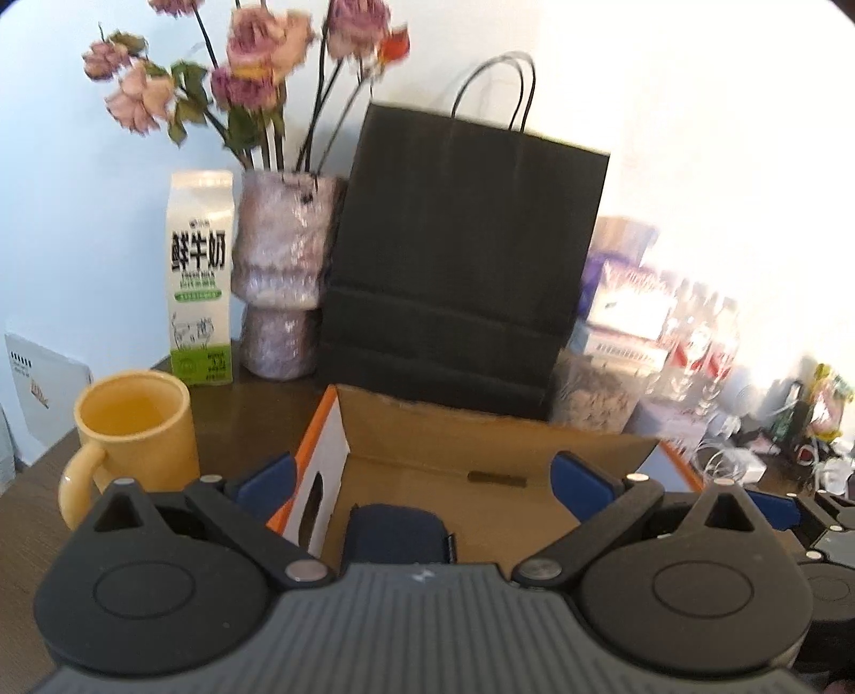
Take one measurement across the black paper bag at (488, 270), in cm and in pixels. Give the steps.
Actual span: about 25.7 cm
Opposite edges: (334, 238), (579, 290)
Span in pixels = sqrt((579 - 334)^2 + (290 - 238)^2) = 250 px
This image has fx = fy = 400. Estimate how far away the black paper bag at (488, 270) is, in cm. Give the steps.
Depth = focal length * actual span / span in pixels = 400 * 25.7 / 250 = 41.1 cm
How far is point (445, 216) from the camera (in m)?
0.379
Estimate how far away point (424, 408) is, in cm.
33.7
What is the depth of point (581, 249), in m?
0.367
